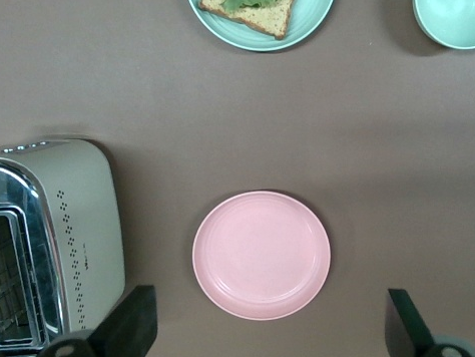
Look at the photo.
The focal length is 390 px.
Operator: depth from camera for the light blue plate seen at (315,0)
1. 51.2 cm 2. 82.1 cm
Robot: 1
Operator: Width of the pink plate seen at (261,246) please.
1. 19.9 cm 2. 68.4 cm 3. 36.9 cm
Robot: 1
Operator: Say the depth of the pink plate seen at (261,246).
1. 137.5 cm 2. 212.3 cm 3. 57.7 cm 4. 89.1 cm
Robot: 3
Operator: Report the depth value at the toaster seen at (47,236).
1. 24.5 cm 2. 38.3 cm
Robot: 2
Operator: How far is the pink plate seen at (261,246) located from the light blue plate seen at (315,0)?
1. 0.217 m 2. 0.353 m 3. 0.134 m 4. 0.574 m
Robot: 2
